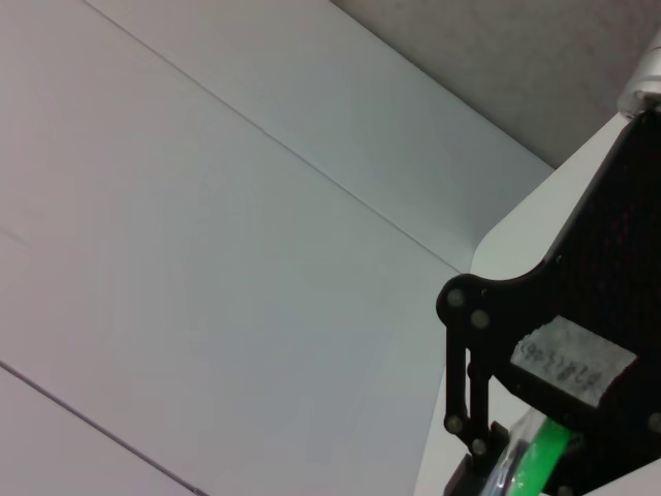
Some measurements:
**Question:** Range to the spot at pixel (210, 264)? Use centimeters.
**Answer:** 54.3 cm

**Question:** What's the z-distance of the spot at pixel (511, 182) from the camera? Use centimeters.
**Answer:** 84.8 cm

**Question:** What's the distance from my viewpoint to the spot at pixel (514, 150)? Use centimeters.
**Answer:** 90.0 cm

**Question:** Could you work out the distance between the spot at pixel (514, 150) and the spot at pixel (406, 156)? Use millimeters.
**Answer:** 215 mm

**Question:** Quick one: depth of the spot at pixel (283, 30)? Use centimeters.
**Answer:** 79.8 cm

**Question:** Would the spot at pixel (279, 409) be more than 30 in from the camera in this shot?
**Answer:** Nope

